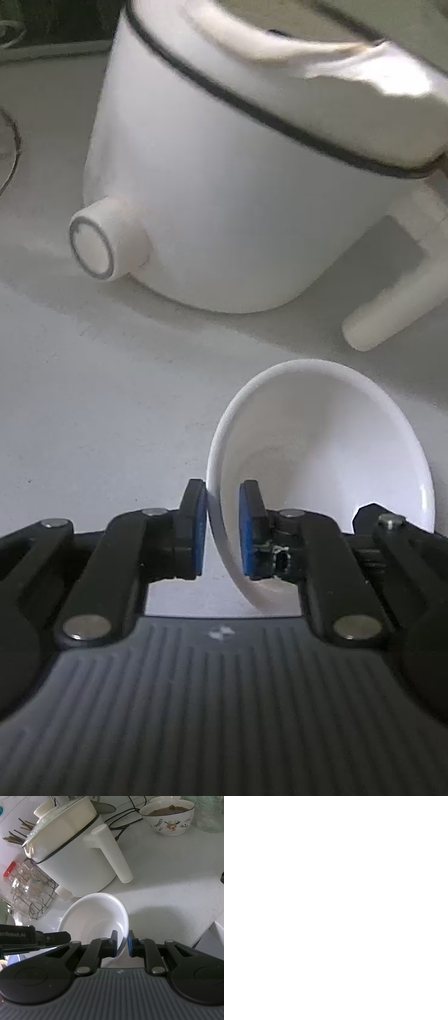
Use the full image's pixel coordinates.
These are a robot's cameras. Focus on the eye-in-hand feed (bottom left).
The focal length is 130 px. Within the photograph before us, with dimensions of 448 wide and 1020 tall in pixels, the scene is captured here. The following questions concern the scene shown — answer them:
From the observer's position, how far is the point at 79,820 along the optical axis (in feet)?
0.526

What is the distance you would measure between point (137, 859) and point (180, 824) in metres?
0.139

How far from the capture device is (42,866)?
0.675 ft

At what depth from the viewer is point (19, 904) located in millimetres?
407

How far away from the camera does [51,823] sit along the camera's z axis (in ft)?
0.458

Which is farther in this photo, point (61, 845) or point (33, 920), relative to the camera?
point (33, 920)

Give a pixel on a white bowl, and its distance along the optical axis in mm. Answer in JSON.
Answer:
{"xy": [93, 916], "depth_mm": 187}

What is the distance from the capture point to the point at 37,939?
0.390ft

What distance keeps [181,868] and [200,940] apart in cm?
13.8

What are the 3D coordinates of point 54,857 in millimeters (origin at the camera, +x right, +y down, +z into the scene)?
(-99, -83, 185)

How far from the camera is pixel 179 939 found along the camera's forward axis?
15.4 centimetres

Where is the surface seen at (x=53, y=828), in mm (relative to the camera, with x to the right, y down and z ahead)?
(-89, -116, 146)

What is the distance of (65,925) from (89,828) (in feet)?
0.521

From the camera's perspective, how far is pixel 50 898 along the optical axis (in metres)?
0.357

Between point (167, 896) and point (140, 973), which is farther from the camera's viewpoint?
point (167, 896)

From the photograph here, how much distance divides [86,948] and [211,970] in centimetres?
8.2

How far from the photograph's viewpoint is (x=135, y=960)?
168 mm

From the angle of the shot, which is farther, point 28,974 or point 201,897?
point 201,897
